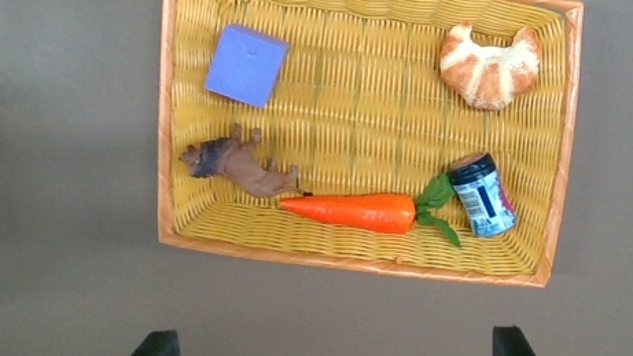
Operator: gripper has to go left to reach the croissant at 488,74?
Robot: No.
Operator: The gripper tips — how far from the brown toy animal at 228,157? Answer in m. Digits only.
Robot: 0.383
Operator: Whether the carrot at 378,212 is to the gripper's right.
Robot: Yes.
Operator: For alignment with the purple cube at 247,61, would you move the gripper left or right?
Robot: left
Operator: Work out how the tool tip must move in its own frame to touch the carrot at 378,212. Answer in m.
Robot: right: 0.019; down: 0.058; forward: 0.384
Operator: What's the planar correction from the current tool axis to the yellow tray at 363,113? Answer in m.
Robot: right: 0.003; up: 0.043
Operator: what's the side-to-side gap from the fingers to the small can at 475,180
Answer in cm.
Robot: right: 11.7
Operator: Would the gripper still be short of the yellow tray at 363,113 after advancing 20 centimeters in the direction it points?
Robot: Yes.
